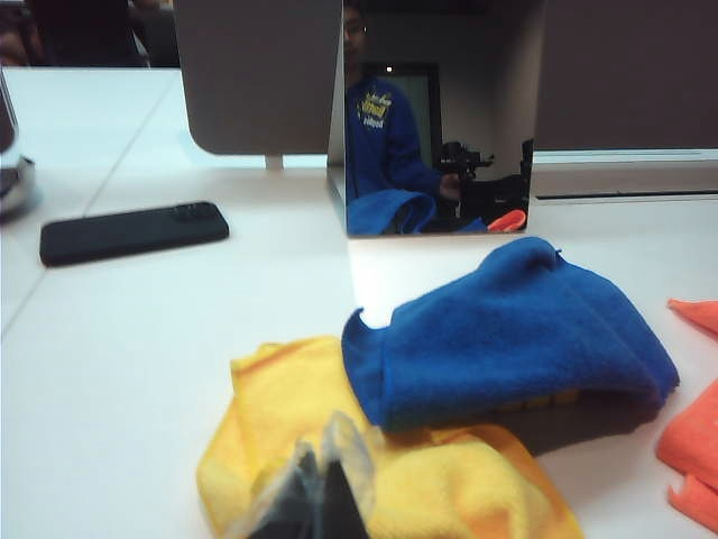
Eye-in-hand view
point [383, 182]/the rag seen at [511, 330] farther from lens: point [383, 182]
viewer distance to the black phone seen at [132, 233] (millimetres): 485
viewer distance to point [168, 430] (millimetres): 296
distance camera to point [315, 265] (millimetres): 469
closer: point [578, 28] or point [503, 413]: point [503, 413]
